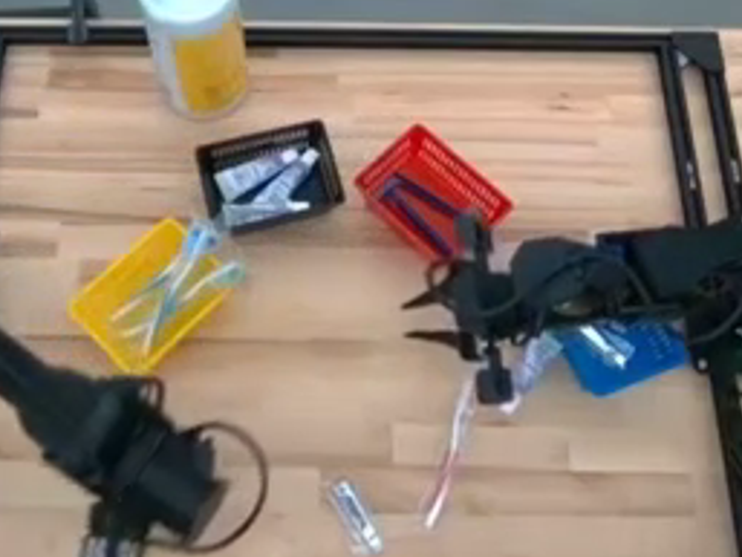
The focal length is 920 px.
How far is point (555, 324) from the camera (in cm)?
84.9
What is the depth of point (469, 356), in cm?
88.3
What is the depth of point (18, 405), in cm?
66.9
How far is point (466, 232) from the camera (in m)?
0.89
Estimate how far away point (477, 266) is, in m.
0.91
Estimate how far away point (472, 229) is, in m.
0.89
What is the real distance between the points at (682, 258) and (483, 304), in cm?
17.3
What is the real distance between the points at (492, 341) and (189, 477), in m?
0.28
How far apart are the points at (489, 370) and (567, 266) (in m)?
0.15
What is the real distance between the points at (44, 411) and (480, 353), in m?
0.41
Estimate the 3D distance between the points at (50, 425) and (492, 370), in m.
0.40
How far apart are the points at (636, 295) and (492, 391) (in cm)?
15.7
